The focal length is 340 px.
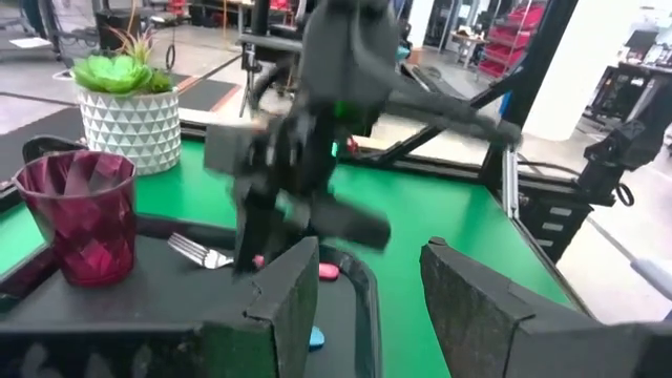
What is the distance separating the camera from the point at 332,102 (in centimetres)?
21.7

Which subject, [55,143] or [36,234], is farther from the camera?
[55,143]

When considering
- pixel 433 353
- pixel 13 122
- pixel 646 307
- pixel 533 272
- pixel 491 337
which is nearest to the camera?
pixel 491 337

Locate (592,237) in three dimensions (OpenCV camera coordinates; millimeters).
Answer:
(1748, 314, 2317)

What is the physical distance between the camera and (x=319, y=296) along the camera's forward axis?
39.8 cm

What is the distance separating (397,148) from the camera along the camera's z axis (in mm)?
743

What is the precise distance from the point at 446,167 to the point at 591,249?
2.003 m

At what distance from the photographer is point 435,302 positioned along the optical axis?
0.290ft

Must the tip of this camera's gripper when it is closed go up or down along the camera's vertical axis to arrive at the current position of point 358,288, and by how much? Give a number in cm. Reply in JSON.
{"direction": "down", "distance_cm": 9.8}

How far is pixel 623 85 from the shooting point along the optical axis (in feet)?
12.907

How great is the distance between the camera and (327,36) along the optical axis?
0.209 m

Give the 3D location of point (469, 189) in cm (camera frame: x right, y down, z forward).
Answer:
(28.0, -0.6, 72.7)

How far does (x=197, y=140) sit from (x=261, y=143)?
581mm

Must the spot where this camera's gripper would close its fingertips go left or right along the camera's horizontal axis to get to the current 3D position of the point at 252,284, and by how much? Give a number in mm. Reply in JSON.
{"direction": "left", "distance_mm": 28}

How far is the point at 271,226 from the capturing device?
263 millimetres

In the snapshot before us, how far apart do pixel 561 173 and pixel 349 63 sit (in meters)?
0.840

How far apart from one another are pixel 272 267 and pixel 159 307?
0.338m

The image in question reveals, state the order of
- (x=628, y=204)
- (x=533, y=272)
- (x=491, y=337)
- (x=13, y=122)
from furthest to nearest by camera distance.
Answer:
1. (x=13, y=122)
2. (x=628, y=204)
3. (x=533, y=272)
4. (x=491, y=337)

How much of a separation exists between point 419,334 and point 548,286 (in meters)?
0.227

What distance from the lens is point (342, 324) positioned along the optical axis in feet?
1.213

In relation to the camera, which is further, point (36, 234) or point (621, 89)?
point (621, 89)

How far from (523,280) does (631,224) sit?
2.928 meters

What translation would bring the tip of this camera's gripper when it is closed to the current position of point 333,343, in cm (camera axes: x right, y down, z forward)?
(-1.6, 13.6, 23.7)

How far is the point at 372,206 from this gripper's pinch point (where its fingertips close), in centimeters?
49.8

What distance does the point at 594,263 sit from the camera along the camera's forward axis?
2039 mm

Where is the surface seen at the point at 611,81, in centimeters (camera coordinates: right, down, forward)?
(323.4, -131.7, 398.6)
